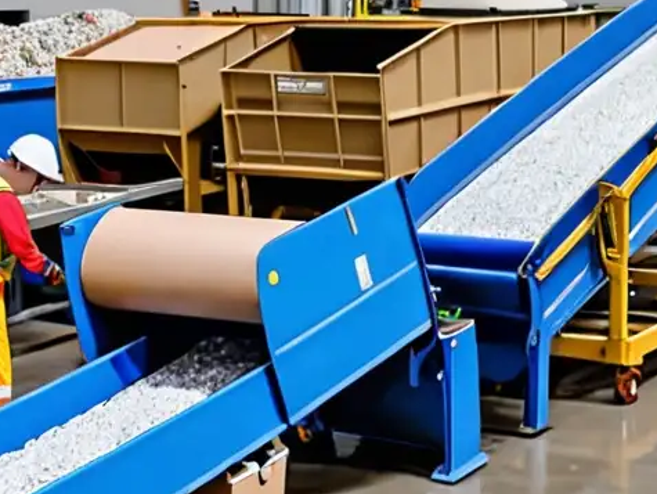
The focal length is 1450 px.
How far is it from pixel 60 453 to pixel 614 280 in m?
3.32

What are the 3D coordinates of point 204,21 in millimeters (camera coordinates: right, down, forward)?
(-876, -1592, 10293)

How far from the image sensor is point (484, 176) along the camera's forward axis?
7992mm

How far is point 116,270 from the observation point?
5.49 m

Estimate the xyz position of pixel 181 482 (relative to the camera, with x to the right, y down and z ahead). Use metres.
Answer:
(-0.47, 0.76, 4.72)

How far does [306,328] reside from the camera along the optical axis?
5320 mm

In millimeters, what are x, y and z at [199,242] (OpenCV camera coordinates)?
(-470, -15, 5341)

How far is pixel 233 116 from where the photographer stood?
9.20 meters

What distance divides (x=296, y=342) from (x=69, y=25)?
9.22 meters

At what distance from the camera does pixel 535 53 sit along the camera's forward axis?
10.6m

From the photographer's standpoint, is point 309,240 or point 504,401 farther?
point 504,401

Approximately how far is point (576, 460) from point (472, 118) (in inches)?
147

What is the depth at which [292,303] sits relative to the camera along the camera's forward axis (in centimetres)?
523

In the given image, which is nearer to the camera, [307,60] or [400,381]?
[400,381]

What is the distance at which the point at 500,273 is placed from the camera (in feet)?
22.1

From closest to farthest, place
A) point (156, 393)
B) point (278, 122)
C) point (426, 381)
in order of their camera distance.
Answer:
1. point (156, 393)
2. point (426, 381)
3. point (278, 122)

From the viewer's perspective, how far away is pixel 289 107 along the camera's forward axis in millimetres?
8985

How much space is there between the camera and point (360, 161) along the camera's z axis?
8.83 m

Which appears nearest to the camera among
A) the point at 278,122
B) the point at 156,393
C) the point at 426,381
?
the point at 156,393

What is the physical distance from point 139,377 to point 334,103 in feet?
11.8

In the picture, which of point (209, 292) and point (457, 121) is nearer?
point (209, 292)

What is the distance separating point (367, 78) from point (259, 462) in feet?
13.0

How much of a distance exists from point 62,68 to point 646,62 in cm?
388
